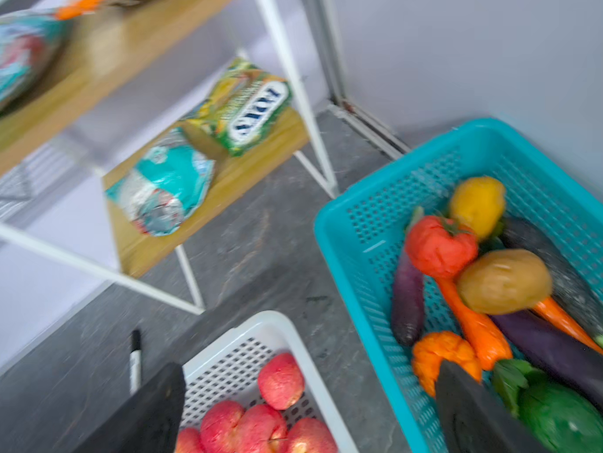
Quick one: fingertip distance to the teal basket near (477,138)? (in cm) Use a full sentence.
Right now, the teal basket near (477,138) is 37.7 centimetres from the gripper tips.

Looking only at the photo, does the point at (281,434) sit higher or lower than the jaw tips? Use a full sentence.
In the photo, the point at (281,434) appears lower than the jaw tips.

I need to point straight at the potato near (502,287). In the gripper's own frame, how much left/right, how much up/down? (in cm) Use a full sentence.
In the gripper frame, pointing the fingers straight at the potato near (502,287) calls for a shift of 19.8 centimetres to the right and 11.0 centimetres down.

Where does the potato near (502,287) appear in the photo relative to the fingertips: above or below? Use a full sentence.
In the photo, the potato near (502,287) is above the fingertips.

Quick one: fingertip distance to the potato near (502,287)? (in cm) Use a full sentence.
Right now, the potato near (502,287) is 28.3 centimetres from the gripper tips.

